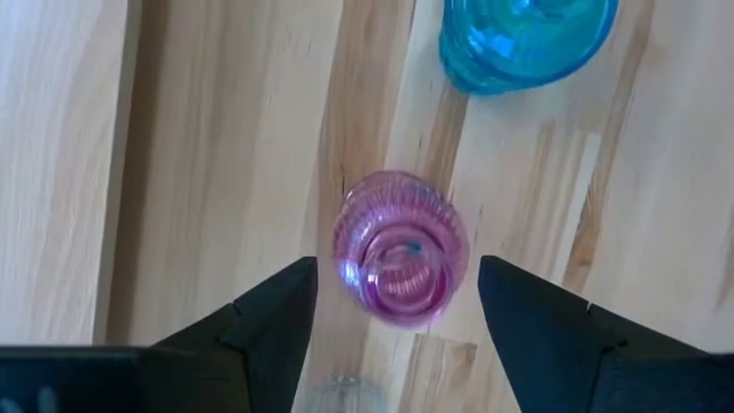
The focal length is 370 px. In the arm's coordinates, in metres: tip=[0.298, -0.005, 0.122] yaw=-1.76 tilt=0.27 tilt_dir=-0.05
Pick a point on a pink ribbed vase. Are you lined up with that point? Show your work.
Pink ribbed vase: pixel (416, 262)
Where the gripper would land: (400, 257)
Gap right in the image: about 0.005 m
Gap up in the image: about -0.002 m
Image right, in the arm's axes = (cos(yaw), sin(yaw)) = (cos(-1.76), sin(-1.76)) = (-0.188, -0.982)
Image up, in the arm's axes = (-sin(yaw), cos(yaw)) = (0.982, -0.188)
Move = gap right * image right + gap up * image up = 0.005 * (-0.188, -0.982) + (-0.002) * (0.982, -0.188) = (-0.003, -0.005) m
New position = tip + move = (0.298, -0.005) + (-0.003, -0.005) = (0.295, -0.010) m
Length of the move = sqrt((-0.003)^2 + (-0.005)^2) = 0.006 m
Lined up (within 0.02 m)? 0.006 < 0.02, so yes
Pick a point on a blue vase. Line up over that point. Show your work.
Blue vase: pixel (518, 44)
Where the gripper would land: (400, 257)
Gap right in the image: about 0.049 m
Gap up in the image: about 0.082 m
Image right, in the arm's axes = (cos(yaw), sin(yaw)) = (cos(-1.76), sin(-1.76)) = (-0.188, -0.982)
Image up, in the arm's axes = (-sin(yaw), cos(yaw)) = (0.982, -0.188)
Move = gap right * image right + gap up * image up = 0.049 * (-0.188, -0.982) + 0.082 * (0.982, -0.188) = (0.071, -0.064) m
New position = tip + move = (0.298, -0.005) + (0.071, -0.064) = (0.369, -0.069) m
Length of the move = sqrt(0.071^2 + (-0.064)^2) = 0.096 m
Lined up before moving (within 0.02 m)? 0.096 >= 0.02, so no
